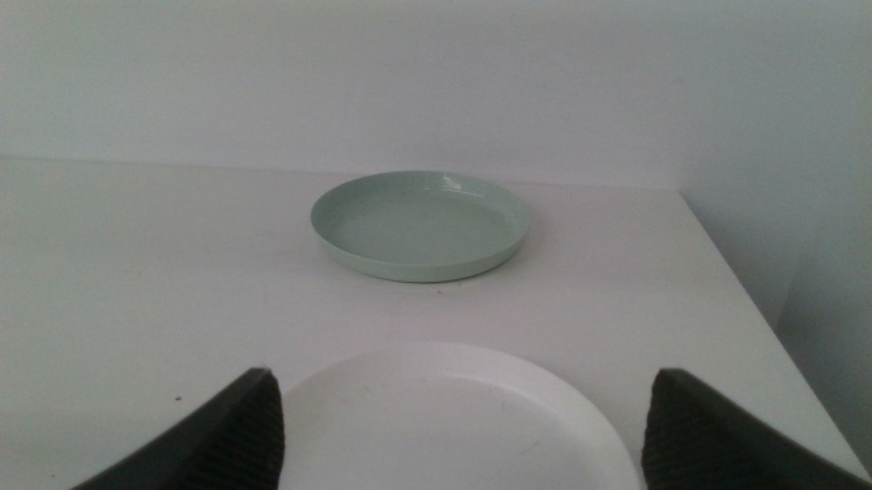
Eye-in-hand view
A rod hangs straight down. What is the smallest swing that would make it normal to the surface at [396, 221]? About 0 deg
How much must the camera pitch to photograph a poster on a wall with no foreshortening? About 29 deg
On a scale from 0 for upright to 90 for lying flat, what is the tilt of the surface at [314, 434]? About 88 deg
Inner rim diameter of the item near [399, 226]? About 7 inches
